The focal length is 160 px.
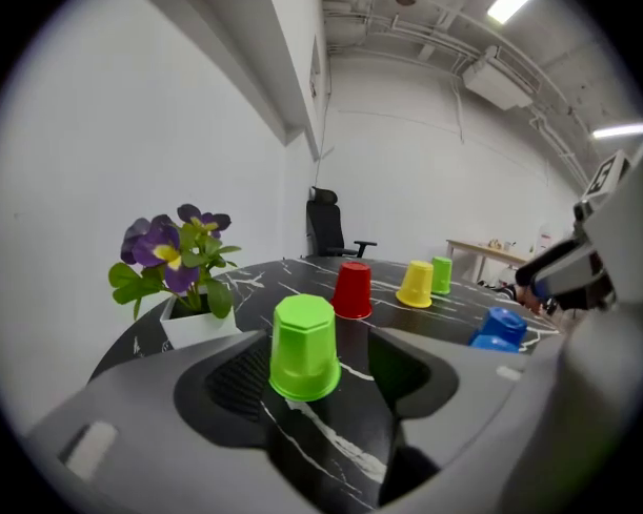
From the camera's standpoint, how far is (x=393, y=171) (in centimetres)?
151.9

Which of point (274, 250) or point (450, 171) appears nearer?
point (274, 250)

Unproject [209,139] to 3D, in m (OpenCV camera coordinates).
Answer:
(-0.305, -0.322, 0.314)

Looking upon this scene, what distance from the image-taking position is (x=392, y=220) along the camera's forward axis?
1656 mm

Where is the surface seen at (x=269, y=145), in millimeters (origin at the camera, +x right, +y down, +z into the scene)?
(-263, -573, 684)

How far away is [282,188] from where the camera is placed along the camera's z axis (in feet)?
3.165

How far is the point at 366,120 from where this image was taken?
1383 mm

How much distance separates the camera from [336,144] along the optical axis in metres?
1.474

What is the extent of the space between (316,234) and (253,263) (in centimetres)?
75.5

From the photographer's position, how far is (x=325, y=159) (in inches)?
59.80

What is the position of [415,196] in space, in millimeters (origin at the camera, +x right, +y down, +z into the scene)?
(1060, -685, 1567)

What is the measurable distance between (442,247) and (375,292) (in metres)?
1.952

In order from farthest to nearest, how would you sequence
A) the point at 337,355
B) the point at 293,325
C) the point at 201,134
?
the point at 201,134 → the point at 337,355 → the point at 293,325

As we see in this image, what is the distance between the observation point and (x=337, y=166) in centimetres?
153.9

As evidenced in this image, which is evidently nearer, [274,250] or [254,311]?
[254,311]

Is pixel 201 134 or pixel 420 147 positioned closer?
pixel 201 134

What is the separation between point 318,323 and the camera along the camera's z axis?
10.8 centimetres

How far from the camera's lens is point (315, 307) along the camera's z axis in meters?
0.127

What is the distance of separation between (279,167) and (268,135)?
22.1cm

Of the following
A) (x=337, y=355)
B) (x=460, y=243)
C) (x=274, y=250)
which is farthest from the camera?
(x=460, y=243)

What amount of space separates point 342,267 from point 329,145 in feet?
5.681

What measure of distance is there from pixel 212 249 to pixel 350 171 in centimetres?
173.8

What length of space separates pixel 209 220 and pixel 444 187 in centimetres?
223.3
